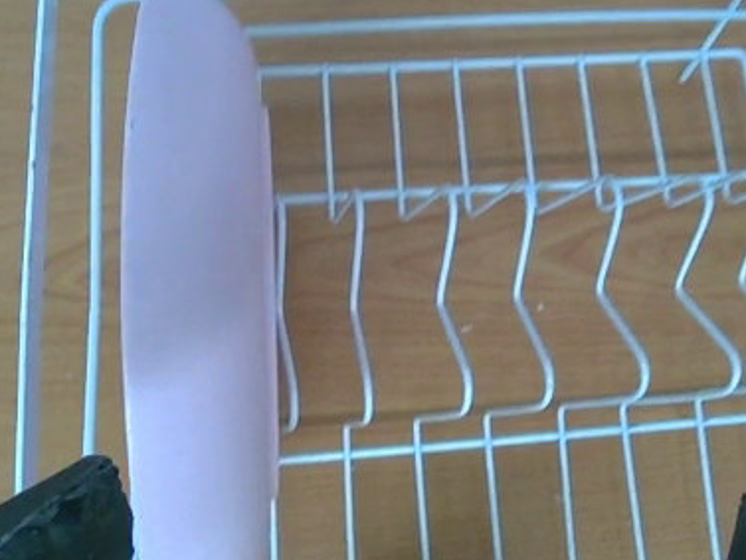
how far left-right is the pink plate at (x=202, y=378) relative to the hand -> 4.8cm left
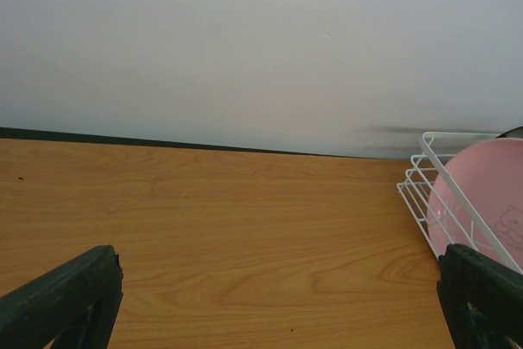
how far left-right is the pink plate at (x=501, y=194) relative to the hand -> 26.2cm right
